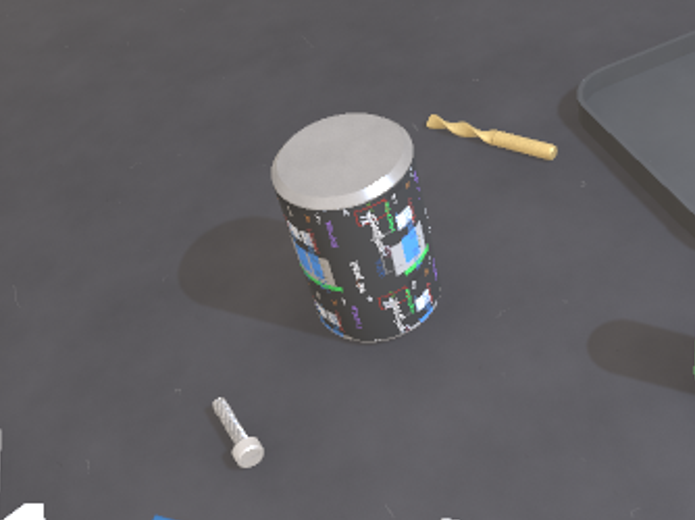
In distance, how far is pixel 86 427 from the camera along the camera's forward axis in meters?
0.521

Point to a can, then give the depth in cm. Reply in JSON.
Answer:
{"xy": [358, 225], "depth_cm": 45.4}

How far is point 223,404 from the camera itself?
1.634 feet

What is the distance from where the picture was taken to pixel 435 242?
56.7 centimetres

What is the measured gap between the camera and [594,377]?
476 mm

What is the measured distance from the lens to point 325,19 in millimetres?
780

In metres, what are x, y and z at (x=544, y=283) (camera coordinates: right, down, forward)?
(0.110, 0.013, 0.526)

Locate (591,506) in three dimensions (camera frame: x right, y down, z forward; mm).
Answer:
(111, 112, 428)

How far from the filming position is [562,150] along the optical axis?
1.973 ft

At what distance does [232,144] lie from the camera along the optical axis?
2.240 feet

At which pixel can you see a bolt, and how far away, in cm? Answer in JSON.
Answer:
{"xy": [244, 444], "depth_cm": 47.2}

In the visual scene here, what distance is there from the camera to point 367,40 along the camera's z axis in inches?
29.27
